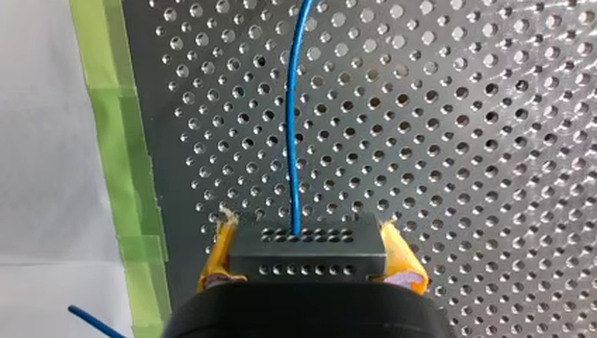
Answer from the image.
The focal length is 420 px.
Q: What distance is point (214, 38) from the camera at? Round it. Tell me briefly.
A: Point (214, 38) sits about 31 cm away.
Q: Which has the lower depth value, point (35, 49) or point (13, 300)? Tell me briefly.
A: Point (35, 49) is nearer the lens.
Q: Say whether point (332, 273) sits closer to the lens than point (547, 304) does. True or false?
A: True.
